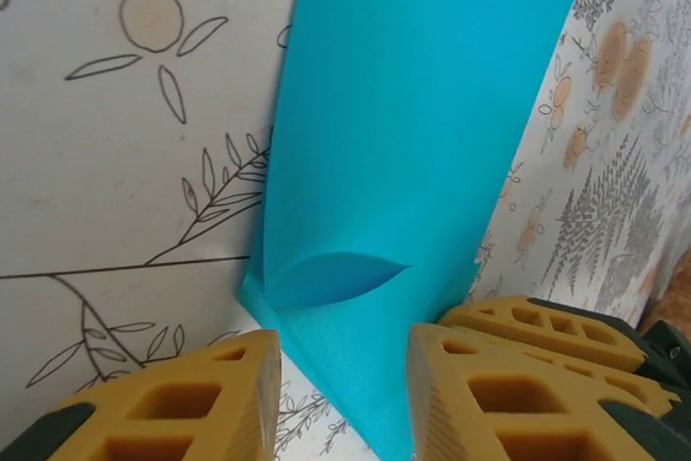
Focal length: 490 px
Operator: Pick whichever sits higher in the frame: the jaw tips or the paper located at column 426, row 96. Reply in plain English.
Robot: The paper located at column 426, row 96 is higher in the frame.
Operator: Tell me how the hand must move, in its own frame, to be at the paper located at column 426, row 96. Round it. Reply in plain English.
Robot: Head 2 centimetres right, 4 centimetres up and 4 centimetres forward.
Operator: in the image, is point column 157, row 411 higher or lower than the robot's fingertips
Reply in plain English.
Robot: Point column 157, row 411 is lower in the image.
